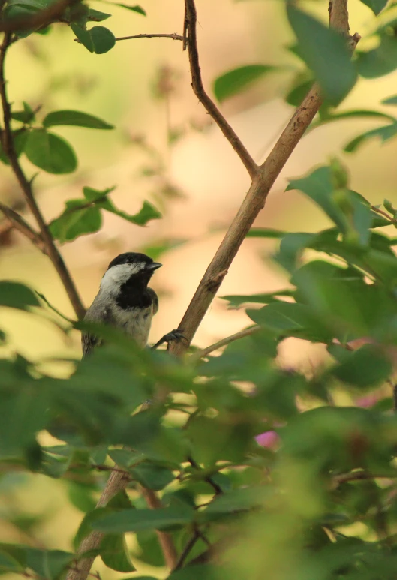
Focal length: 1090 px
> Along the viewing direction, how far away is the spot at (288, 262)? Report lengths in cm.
The spot at (288, 262) sits about 52 cm away.
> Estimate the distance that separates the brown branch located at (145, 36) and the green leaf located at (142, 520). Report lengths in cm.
About 35 cm apart.
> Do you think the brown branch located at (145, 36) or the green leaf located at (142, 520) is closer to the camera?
the green leaf
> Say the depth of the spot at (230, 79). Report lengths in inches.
Roughly 27 in from the viewpoint.
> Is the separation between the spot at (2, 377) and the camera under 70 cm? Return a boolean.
true
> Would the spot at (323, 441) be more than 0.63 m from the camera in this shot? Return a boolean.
false
